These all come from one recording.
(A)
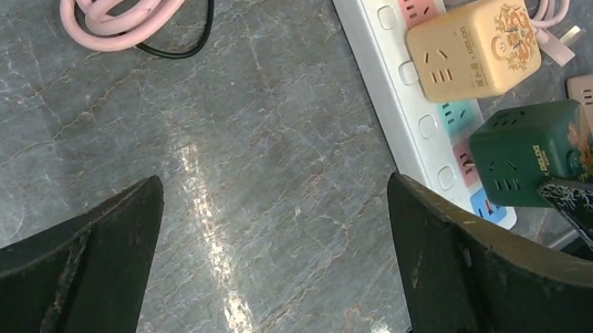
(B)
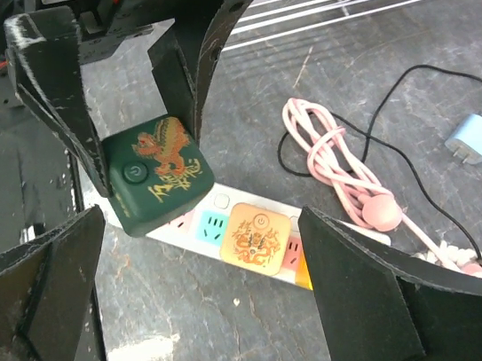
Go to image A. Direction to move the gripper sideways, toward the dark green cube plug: right.
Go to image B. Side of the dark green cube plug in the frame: left.
